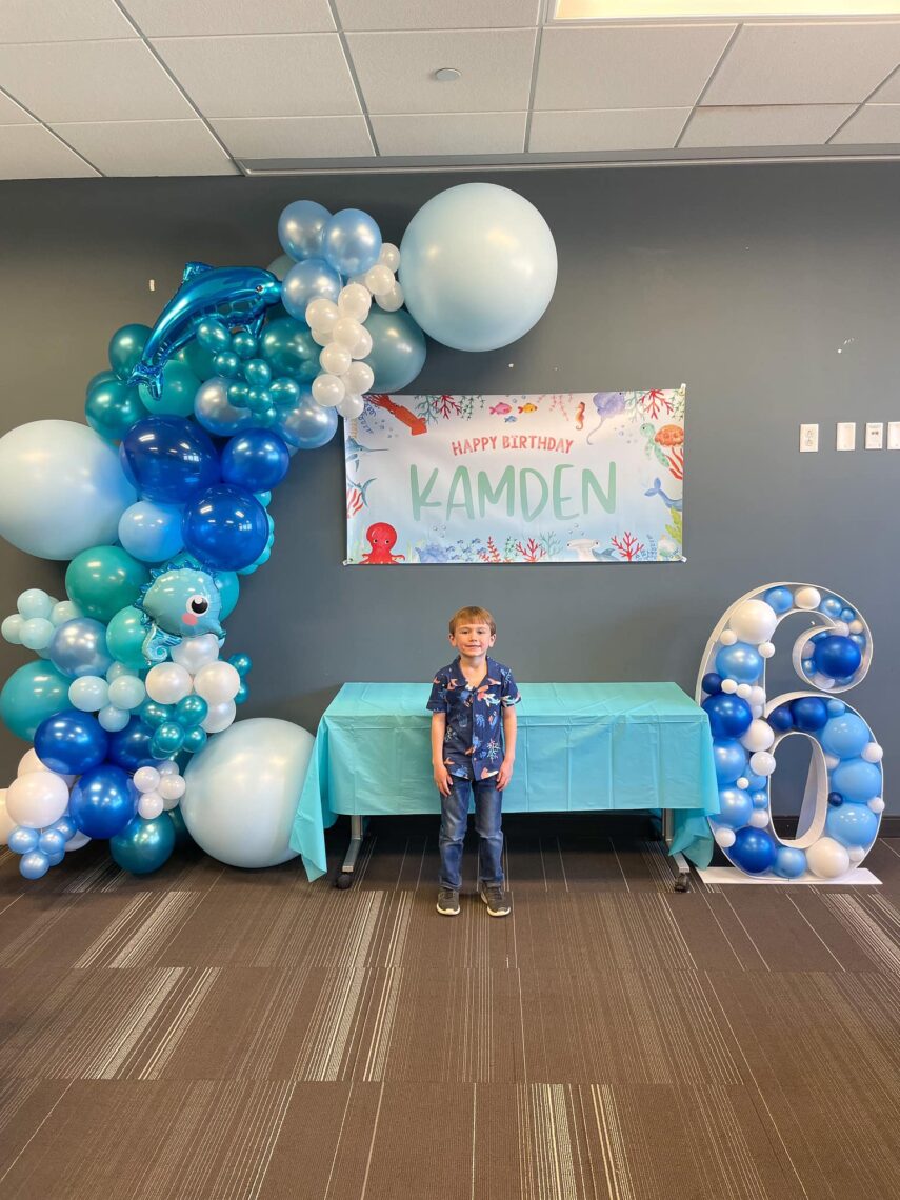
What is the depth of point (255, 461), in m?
2.883
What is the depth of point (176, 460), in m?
2.803
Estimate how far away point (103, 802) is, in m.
2.918
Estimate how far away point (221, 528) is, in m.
2.797
